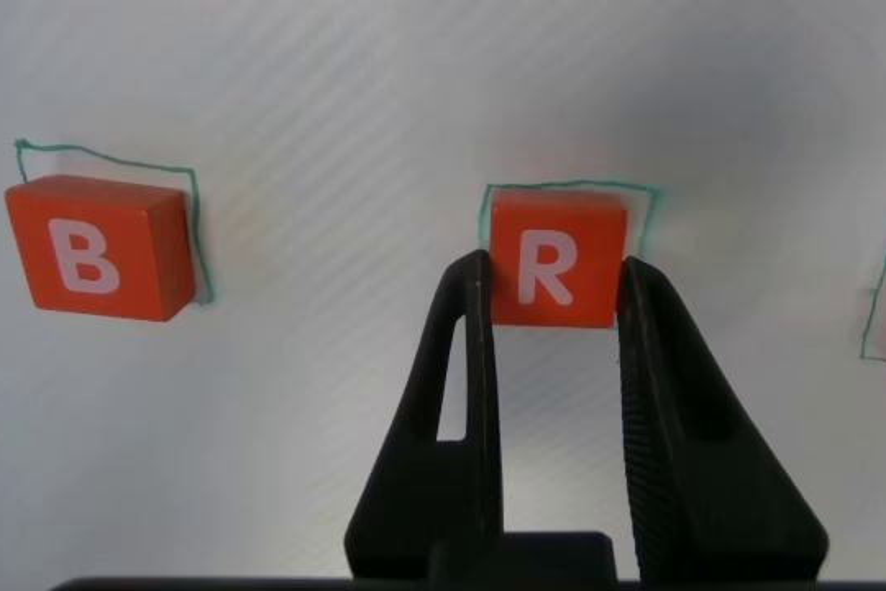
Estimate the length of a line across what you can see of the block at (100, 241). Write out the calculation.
Actual span ≈ 3.1 cm
Edges: (93, 312), (107, 181)
Apparent span = √((107 - 93)² + (312 - 181)²) = 132 px
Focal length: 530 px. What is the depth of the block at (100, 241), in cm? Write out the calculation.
Distance from the camera = focal length × actual span / apparent span = 530 × 3.1 / 132 = 12.4 cm
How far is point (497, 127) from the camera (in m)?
0.122
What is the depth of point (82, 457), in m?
0.161
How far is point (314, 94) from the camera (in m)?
0.118
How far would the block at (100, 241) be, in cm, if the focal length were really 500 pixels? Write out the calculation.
Distance from the camera = focal length × actual span / apparent span = 500 × 3.1 / 132 = 11.7 cm
